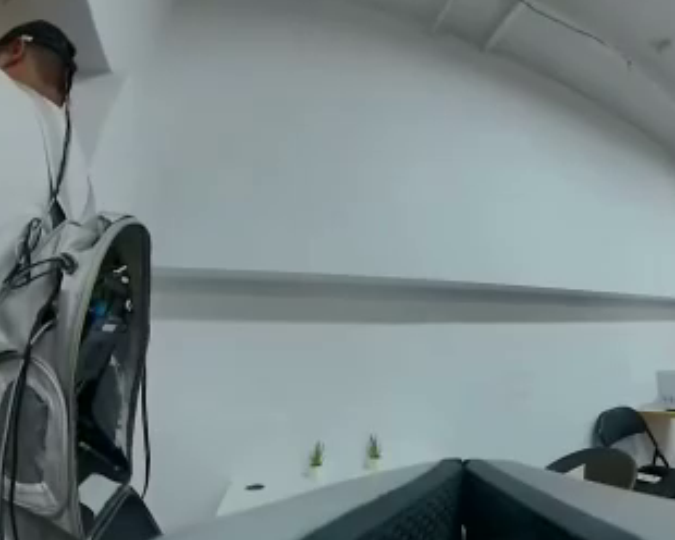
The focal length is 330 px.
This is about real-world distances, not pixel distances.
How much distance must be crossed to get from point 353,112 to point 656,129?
9.767 ft

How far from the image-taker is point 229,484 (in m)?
1.10

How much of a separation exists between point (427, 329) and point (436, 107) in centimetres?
112.5

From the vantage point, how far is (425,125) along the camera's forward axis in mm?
1515

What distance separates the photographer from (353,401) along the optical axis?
1.25 m

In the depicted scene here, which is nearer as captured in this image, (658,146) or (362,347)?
(362,347)

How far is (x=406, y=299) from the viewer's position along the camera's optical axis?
55.30 inches

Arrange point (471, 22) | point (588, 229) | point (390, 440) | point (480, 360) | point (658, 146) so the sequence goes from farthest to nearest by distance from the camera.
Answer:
point (658, 146), point (471, 22), point (588, 229), point (480, 360), point (390, 440)

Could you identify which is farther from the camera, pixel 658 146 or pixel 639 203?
pixel 658 146

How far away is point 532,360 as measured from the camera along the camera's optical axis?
1.40m

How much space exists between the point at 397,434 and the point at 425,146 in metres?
1.28

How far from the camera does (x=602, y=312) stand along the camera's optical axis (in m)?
1.56

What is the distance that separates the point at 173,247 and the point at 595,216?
2.14 metres

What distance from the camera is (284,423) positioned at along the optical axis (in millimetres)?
1198

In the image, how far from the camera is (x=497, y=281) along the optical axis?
51.75 inches

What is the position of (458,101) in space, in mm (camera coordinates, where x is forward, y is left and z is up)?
(1613, -591, 934)

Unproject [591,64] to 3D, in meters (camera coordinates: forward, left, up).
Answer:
(1.717, -1.677, 1.599)

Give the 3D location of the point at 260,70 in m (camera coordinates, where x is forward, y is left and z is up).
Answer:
(1.453, 0.390, 0.881)

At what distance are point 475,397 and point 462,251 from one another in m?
0.67

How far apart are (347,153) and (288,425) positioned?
1.10 meters

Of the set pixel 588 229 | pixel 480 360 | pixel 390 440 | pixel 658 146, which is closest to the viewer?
pixel 390 440

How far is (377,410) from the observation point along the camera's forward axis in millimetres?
1249

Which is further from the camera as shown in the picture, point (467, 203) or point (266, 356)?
point (467, 203)
